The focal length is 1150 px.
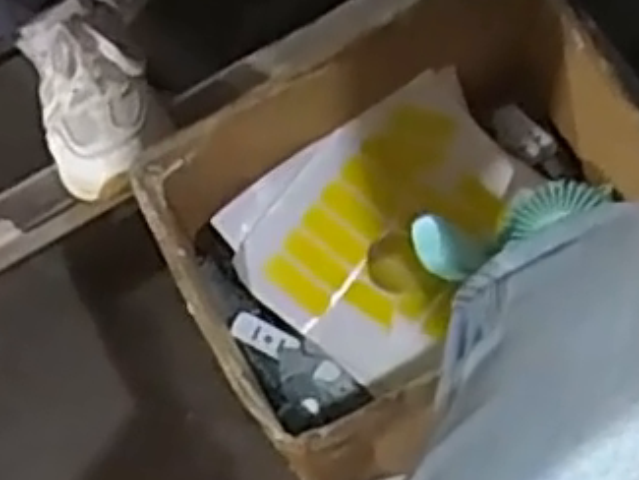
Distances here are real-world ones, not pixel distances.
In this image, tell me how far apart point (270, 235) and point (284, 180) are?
1.76 inches

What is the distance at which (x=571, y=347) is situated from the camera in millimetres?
342

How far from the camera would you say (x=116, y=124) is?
84.2cm

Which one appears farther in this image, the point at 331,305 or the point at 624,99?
the point at 331,305

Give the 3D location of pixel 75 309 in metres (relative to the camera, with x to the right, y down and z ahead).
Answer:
(-0.200, 0.057, 0.970)

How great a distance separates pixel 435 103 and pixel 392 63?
2.96 inches

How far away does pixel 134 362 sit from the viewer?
3.084 feet

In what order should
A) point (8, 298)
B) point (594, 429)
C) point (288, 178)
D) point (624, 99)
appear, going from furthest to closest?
1. point (8, 298)
2. point (288, 178)
3. point (624, 99)
4. point (594, 429)

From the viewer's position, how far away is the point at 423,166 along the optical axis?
2.974 feet

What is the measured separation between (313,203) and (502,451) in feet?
1.846

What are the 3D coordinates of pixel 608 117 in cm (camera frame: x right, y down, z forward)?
(20.7, -8.8, 81.0)

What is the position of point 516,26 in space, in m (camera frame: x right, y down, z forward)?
(0.150, -0.163, 0.865)

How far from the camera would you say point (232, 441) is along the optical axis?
0.929m

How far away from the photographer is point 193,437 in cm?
92.9

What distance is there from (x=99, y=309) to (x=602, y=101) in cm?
44.1

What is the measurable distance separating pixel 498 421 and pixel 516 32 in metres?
0.581

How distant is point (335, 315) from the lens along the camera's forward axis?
90.1 cm

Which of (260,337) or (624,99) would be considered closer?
(624,99)

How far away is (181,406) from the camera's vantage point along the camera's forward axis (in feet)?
3.048

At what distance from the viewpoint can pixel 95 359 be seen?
3.118 ft

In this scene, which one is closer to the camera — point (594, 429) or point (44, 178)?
point (594, 429)

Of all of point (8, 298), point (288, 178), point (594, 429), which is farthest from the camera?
point (8, 298)

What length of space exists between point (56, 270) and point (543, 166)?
418 mm
